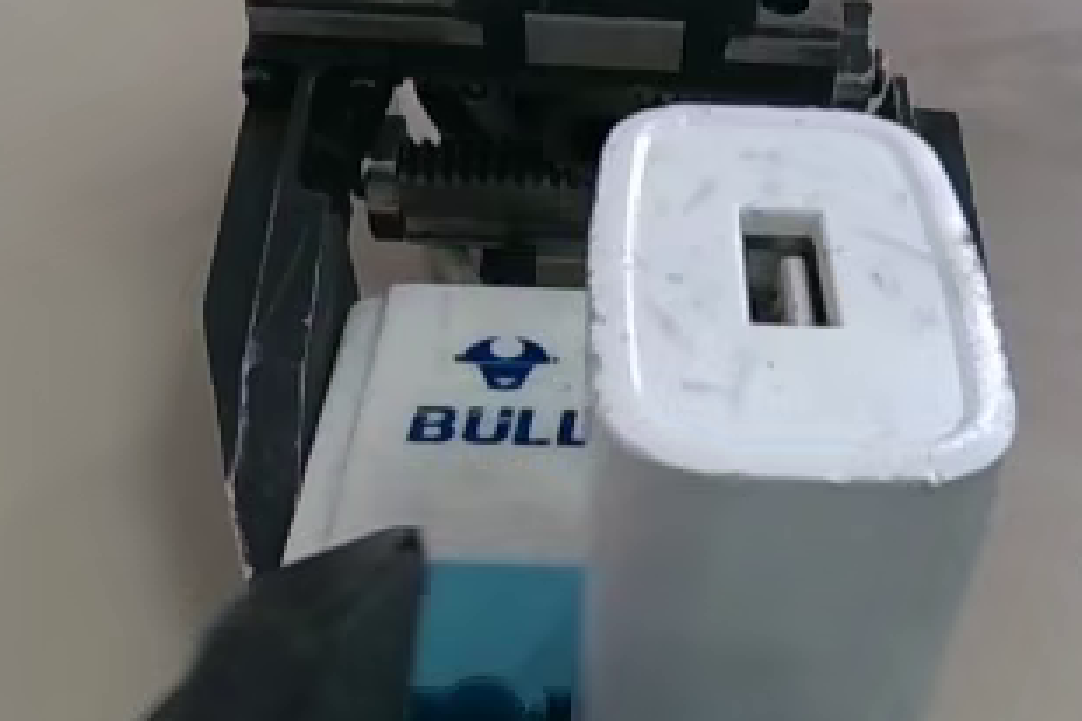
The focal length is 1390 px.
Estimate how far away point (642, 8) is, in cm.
17.0
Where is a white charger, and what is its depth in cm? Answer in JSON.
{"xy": [786, 558], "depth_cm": 8.3}
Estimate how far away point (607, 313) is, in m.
0.088
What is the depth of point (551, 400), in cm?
15.5
